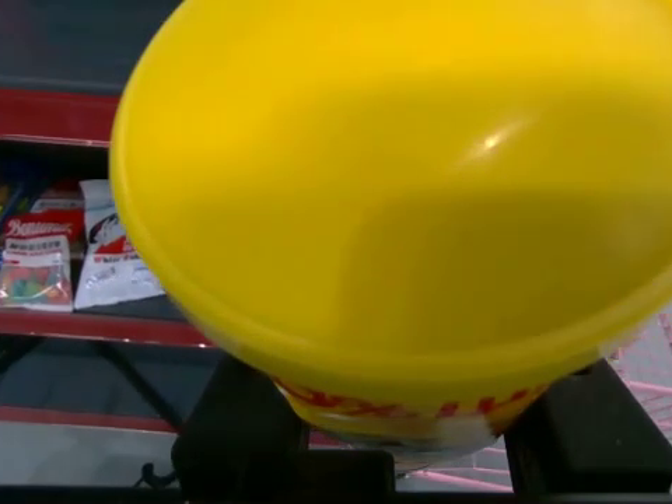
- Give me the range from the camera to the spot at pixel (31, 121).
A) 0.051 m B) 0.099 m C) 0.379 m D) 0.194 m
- C
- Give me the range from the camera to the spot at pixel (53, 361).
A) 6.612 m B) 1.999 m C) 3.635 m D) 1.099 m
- D
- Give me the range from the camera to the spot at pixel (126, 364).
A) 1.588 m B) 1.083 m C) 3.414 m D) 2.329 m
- B
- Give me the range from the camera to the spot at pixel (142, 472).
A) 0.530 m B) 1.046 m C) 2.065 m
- B
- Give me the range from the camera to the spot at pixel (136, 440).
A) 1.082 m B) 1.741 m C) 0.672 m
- A
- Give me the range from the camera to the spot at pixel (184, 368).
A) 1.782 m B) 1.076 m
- B
